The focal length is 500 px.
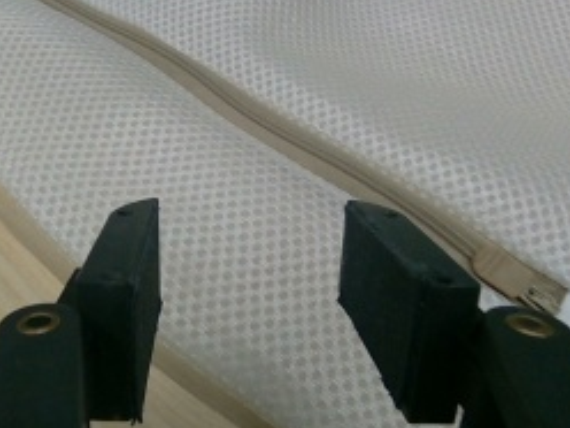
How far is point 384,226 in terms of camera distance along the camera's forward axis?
0.090 m

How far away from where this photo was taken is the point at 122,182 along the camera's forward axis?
15.8 centimetres

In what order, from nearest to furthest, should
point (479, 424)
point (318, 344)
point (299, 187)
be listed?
1. point (479, 424)
2. point (318, 344)
3. point (299, 187)

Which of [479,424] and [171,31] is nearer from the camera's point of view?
[479,424]

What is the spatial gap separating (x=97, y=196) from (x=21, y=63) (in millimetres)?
68

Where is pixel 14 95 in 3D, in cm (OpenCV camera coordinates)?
(-9.8, -4.3, 16.9)

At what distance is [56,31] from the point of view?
0.185 metres

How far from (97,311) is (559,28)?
24.8 centimetres

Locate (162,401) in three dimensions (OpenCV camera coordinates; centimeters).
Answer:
(-3.3, 5.1, 13.2)

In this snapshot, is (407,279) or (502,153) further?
(502,153)

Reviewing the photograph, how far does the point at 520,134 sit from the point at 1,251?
0.190 m

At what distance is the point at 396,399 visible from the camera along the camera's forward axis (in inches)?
3.11

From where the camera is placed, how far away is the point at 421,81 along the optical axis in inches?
8.27

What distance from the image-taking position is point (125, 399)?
0.236 ft

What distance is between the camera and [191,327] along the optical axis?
13.8 centimetres

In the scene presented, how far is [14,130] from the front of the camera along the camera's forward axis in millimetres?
163

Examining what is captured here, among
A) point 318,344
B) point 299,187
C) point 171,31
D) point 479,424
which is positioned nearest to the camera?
point 479,424

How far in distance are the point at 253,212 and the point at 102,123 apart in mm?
64

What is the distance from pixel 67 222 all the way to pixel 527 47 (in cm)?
20.6

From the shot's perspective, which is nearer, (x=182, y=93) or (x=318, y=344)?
(x=318, y=344)

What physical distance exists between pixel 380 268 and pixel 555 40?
0.203 metres

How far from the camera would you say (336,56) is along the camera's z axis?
211 millimetres

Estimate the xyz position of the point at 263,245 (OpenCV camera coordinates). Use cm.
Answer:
(-0.7, 0.9, 15.3)
